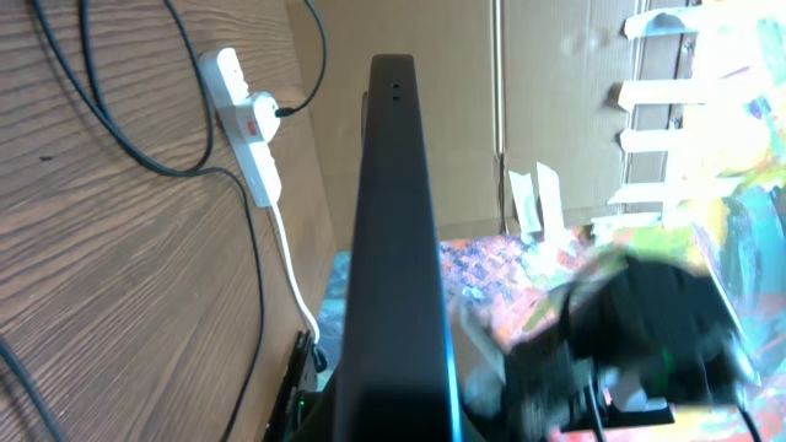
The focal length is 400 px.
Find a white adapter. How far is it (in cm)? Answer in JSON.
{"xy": [247, 109], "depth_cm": 46.1}
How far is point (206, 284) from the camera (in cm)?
40.5
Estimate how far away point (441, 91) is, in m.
0.91
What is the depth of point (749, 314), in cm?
120.0
